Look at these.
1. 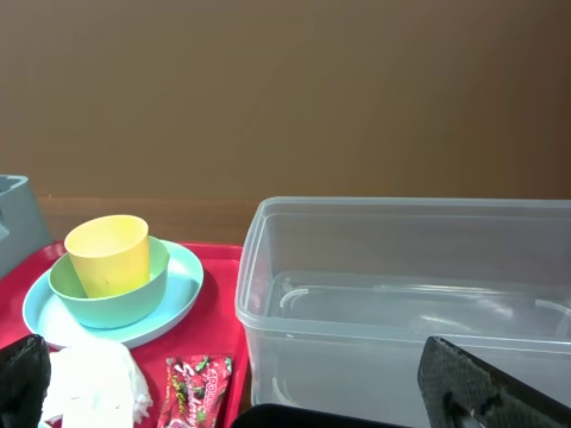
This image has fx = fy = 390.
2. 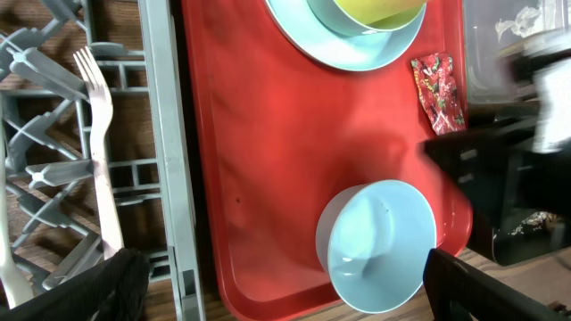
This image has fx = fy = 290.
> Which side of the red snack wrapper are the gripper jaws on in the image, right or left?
left
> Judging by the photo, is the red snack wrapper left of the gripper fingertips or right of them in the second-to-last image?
left
